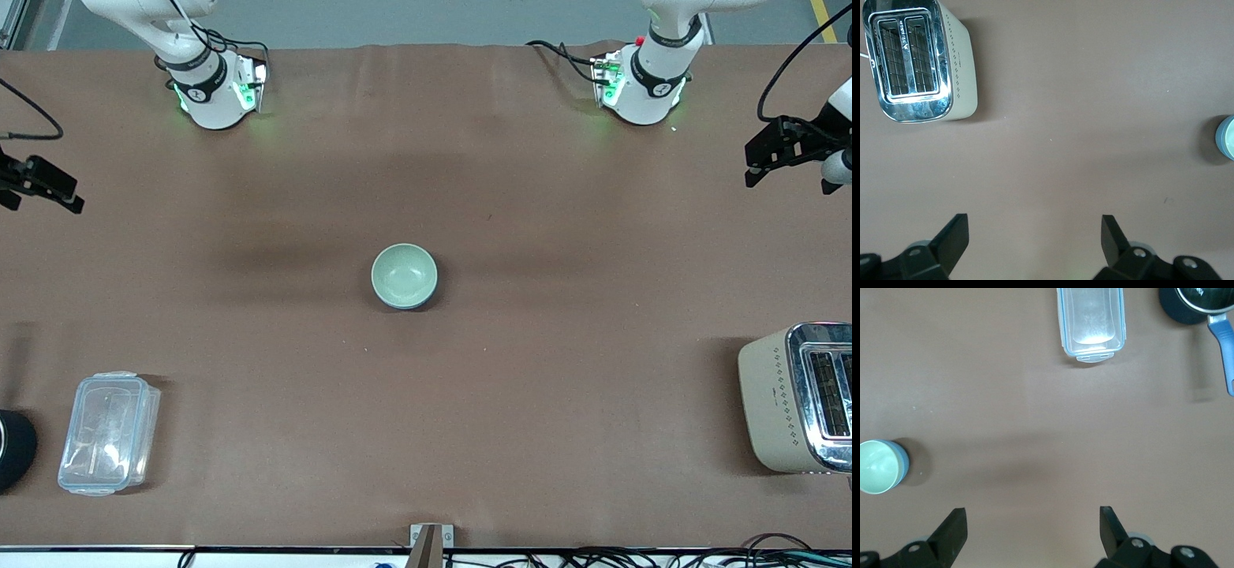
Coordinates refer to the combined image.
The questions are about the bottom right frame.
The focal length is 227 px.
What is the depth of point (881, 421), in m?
0.621
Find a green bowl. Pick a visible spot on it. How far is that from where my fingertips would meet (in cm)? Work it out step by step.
Where the fingertips would meet: pixel (1033, 510), depth ≈ 16.4 cm
Green bowl: pixel (876, 466), depth ≈ 60.3 cm
Forward = object depth - fingertip depth = 60.3 - 16.4 = 43.9 cm
Right of the fingertips ≈ -45.2 cm
Down from the fingertips ≈ 4.3 cm
Total distance = sqrt(forward^2 + right^2 + down^2) = sqrt(43.9^2 + (-45.2)^2 + 4.3^2) = 63.2 cm
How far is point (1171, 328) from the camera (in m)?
0.551
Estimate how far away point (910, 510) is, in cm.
64.9
